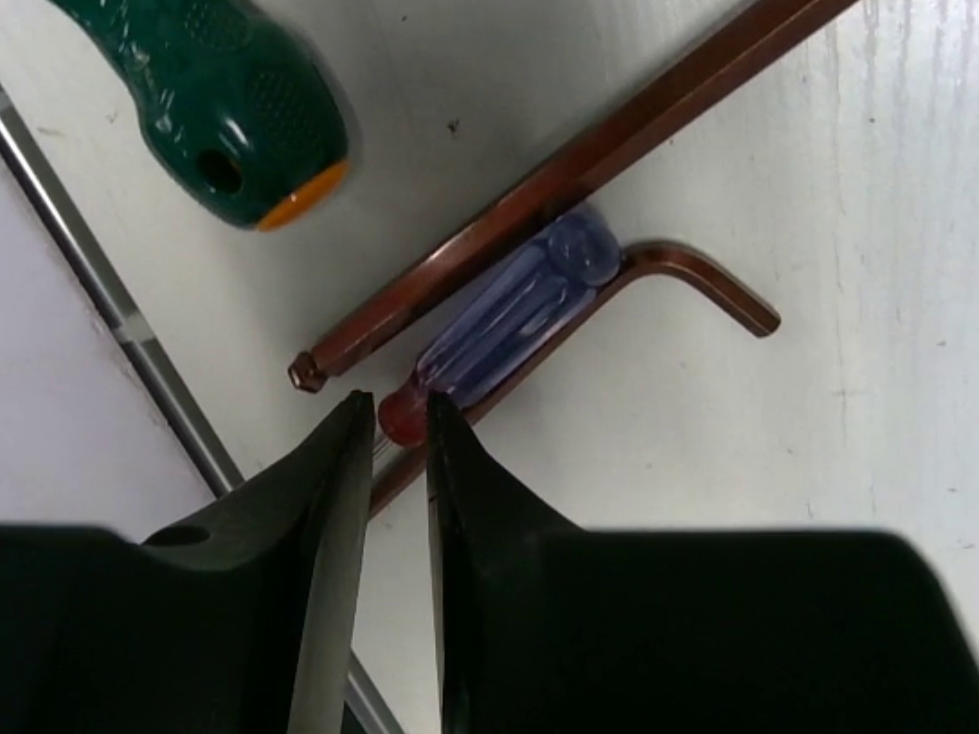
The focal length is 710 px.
Tell me how far the end effector's fingertips are from the blue-handled screwdriver near (511, 319).
A: 1.4 centimeters
B: 0.6 centimeters
C: 3.0 centimeters
D: 0.3 centimeters
C: 3.0 centimeters
How far in the gripper's pointing direction does the green-handled screwdriver near (197, 60) lie beyond the fingertips?
A: 1.4 centimeters
B: 2.8 centimeters
C: 5.6 centimeters
B: 2.8 centimeters
Operator check: the green-handled screwdriver near (197, 60) left or right of TCP?
A: right
B: left
B: left
